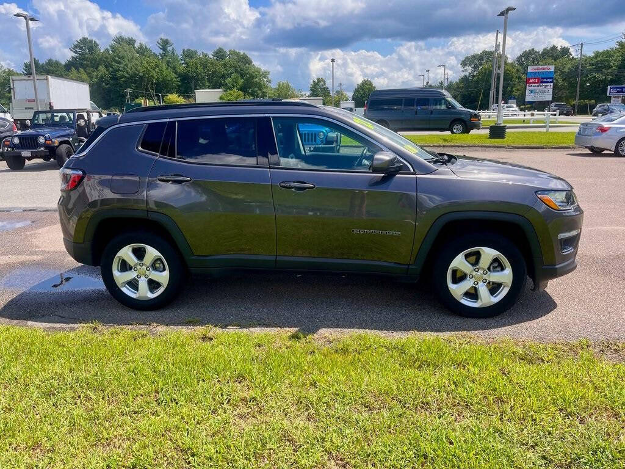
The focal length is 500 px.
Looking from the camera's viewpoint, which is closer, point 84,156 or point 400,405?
point 400,405

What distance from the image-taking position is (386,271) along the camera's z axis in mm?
4215

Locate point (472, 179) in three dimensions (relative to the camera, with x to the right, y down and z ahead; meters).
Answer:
(1.30, -0.44, 4.06)

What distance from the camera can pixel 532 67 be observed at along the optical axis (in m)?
31.3

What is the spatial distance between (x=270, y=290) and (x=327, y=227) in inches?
48.9

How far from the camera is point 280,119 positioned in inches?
171

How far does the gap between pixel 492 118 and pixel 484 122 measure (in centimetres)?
393

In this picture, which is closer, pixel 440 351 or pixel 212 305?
pixel 440 351

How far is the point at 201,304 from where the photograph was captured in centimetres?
474

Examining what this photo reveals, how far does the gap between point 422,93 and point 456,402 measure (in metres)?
23.8

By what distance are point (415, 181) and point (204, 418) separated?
7.91 ft

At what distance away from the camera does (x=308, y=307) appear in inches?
181

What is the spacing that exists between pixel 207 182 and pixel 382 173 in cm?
147

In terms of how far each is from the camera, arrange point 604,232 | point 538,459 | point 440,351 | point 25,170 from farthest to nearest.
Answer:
point 25,170
point 604,232
point 440,351
point 538,459

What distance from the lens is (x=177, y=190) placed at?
4.25m

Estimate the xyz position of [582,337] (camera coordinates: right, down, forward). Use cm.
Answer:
(207, 79, 385)

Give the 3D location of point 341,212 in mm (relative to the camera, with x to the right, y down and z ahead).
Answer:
(238, -183, 4113)

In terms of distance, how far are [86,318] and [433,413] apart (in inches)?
124

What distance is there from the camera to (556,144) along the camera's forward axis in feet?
61.2

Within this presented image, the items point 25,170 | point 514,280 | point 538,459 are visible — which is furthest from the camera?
point 25,170

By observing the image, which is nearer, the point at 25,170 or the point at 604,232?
the point at 604,232

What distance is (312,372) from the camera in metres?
3.22

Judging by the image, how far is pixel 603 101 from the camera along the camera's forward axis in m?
74.6
